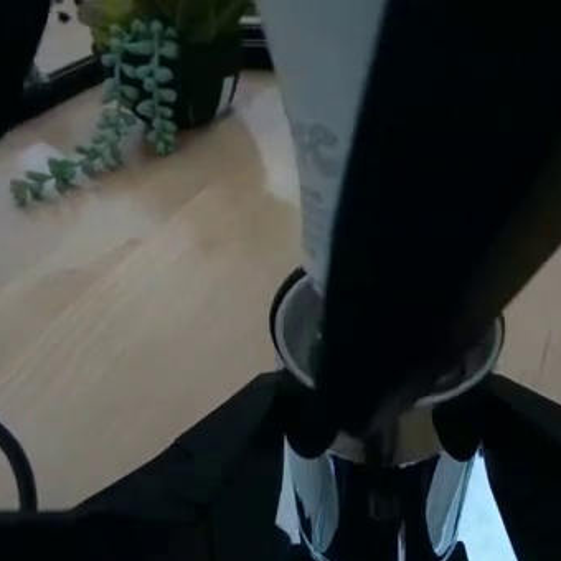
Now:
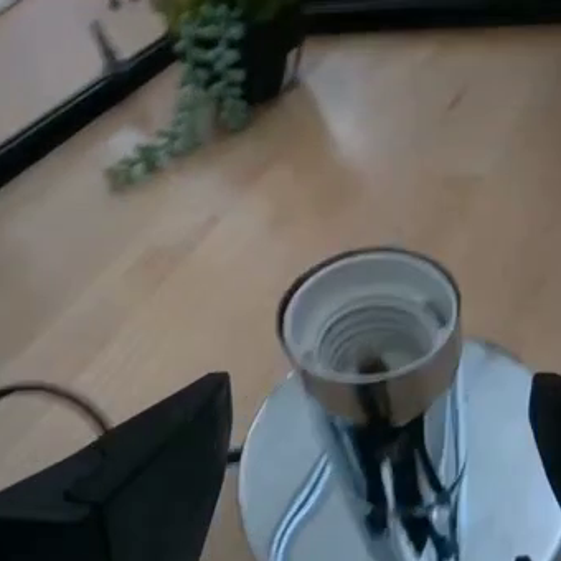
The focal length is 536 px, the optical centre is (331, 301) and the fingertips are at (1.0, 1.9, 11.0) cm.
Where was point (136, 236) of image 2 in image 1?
[42, 253]
